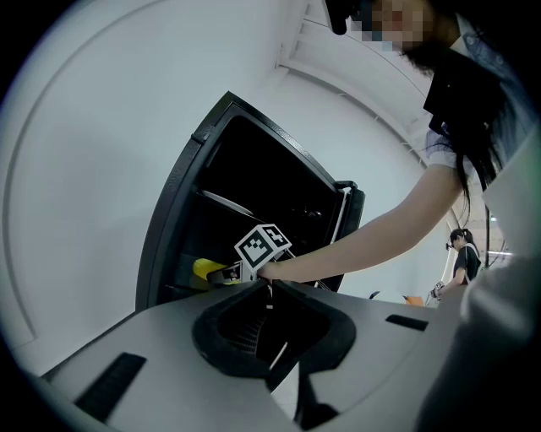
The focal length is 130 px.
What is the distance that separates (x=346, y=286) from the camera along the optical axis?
0.811 meters

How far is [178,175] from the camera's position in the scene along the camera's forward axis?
144 mm

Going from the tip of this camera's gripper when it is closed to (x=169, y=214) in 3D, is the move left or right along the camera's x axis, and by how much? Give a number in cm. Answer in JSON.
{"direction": "left", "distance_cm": 14.1}

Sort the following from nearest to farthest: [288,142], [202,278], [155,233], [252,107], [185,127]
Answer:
[155,233]
[252,107]
[288,142]
[202,278]
[185,127]

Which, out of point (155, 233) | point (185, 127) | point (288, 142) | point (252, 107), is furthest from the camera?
point (185, 127)

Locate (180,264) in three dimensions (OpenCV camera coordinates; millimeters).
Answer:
(-326, 177, 387)

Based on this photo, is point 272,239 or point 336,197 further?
point 336,197

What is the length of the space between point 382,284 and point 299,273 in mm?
1471

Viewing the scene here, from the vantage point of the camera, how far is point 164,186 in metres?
0.136

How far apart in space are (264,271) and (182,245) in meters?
0.333

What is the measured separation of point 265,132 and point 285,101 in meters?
0.714

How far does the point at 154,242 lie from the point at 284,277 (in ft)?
0.723

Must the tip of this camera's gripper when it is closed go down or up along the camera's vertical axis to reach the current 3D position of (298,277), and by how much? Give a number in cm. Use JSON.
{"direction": "down", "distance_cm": 6.3}

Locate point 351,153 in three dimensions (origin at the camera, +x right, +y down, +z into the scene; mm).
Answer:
(643, -495, 866)

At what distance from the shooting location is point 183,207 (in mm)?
161

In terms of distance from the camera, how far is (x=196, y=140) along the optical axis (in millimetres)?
149

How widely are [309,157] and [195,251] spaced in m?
0.473

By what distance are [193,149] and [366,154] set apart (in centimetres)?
136.7

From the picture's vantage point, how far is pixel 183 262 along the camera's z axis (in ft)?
1.295

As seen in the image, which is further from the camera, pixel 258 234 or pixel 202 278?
pixel 202 278

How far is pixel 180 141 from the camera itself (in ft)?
1.355

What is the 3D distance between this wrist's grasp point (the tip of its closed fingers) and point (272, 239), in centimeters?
12.2

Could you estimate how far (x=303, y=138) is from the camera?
689 millimetres

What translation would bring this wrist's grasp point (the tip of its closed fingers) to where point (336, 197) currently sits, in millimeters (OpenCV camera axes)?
(176, -103, 222)

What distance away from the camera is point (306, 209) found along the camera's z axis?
35.7cm

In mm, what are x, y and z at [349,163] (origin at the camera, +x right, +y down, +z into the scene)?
(604, -404, 852)

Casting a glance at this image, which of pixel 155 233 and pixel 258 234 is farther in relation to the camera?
pixel 258 234
